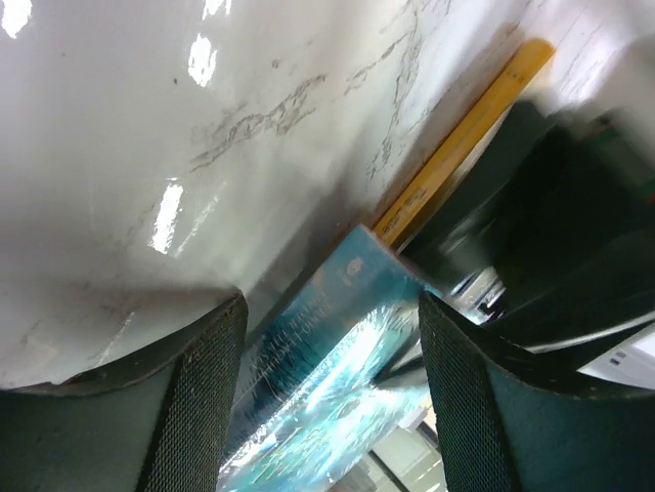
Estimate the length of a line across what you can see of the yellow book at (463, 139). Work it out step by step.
Real size: about 1.2 cm
Endpoints: (452, 131), (473, 147)
Size in the image = sqrt((473 - 452)^2 + (147 - 131)^2) = 26 px
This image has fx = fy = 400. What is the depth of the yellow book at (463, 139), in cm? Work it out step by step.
Depth = focal length * real size / size in the image = 400 * 1.2 / 26 = 18.5 cm
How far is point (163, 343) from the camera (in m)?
0.096
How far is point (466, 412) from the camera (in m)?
0.091
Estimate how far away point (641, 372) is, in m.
0.402
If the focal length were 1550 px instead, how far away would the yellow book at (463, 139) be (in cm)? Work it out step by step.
Depth = focal length * real size / size in the image = 1550 * 1.2 / 26 = 71.5 cm
